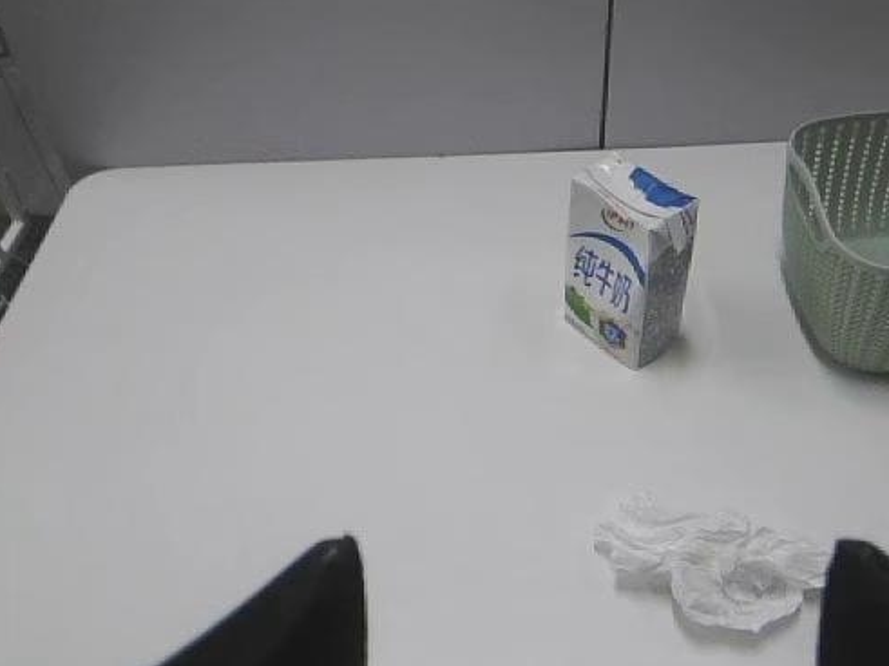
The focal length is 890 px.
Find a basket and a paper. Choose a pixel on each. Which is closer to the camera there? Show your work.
Basket: pixel (882, 292), depth ≈ 46.2 cm
Paper: pixel (734, 572), depth ≈ 41.6 cm
Comparison: 41.6 < 46.2
Answer: paper
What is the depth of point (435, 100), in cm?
64.5
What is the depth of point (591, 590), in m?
0.43
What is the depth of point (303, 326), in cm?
54.8
